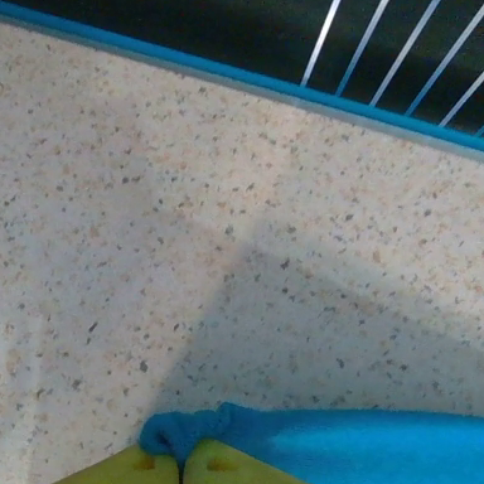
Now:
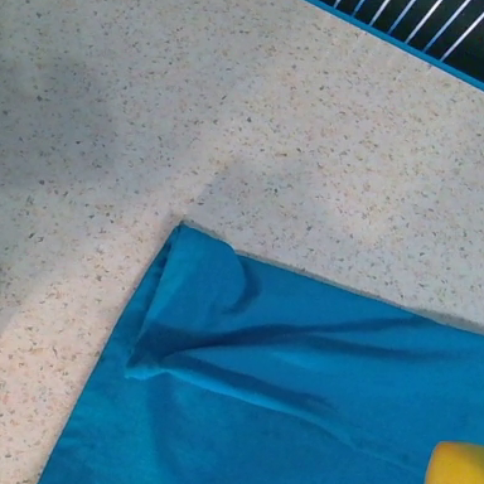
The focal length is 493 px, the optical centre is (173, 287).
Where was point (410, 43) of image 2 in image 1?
[450, 125]
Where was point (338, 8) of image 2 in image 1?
[309, 87]
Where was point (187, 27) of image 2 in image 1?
[24, 194]
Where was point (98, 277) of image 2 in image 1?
out of view
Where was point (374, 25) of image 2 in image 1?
[380, 105]
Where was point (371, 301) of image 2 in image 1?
out of view
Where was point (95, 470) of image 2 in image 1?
out of view
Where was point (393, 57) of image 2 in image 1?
[421, 167]
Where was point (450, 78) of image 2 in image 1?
out of view
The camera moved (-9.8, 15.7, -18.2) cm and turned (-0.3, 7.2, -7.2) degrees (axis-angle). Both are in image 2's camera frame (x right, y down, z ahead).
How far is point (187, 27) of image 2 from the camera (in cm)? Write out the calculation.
Same point in image 1: (24, 194)
Lens distortion: small
Corrected for the turn = (24, 194) rotated by (0.3, -7.2, 7.2) degrees = (-33, 164)
Disparity in x = -33 - 187 = -220 px
Pixels from centre = -33 - 173 = -206 px
Depth = (focal length * move right - pixels from centre * move ahead) / disparity = (493 * (-9.8) - (-206) * (-18.2)) / (-220) = (-4831.4 - 3749.2) / (-220) = -8580.6 / (-220) = 39.0 cm
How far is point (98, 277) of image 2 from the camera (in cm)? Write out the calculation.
Same point in image 1: out of view, so can't triangulate
Estimated depth: about 32.0 cm
